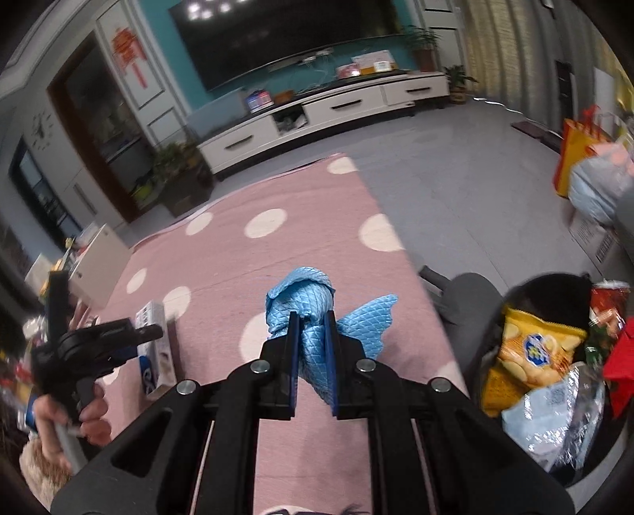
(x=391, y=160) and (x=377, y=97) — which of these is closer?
(x=391, y=160)

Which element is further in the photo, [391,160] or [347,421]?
[391,160]

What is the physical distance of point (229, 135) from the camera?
5.115 feet

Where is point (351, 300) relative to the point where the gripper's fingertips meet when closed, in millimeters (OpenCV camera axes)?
(36, 7, 113)

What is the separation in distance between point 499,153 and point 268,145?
5.120 ft

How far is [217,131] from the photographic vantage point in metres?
1.57

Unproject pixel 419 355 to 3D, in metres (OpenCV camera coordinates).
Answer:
(0.089, 0.083, 0.183)

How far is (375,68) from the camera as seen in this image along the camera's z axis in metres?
1.48

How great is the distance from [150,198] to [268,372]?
3263mm

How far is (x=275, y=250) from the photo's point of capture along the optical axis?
332mm

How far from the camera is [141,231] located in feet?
6.17

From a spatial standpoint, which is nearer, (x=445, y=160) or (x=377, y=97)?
(x=445, y=160)

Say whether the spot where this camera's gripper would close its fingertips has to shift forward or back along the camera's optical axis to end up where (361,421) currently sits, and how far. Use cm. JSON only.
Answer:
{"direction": "forward", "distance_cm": 3.1}

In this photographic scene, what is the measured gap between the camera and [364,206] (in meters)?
0.34

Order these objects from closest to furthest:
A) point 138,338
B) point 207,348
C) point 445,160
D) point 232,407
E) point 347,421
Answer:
point 232,407
point 347,421
point 138,338
point 207,348
point 445,160

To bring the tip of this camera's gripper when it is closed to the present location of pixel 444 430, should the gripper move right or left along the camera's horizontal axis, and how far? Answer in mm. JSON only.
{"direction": "right", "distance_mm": 34}

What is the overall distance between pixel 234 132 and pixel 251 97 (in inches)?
11.58

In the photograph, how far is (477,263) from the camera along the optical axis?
0.65 meters

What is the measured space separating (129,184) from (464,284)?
3591 mm

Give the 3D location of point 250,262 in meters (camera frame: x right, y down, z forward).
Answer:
(-0.090, 0.007, 0.334)

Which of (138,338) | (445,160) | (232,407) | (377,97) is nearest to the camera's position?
(232,407)

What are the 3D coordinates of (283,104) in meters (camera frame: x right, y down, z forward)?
(-0.222, -1.078, 1.473)

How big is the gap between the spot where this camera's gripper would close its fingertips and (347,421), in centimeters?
10.5

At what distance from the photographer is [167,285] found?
1.210 ft

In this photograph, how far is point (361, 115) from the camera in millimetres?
1578

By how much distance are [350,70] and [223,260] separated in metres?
1.96

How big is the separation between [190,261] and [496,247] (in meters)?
0.88
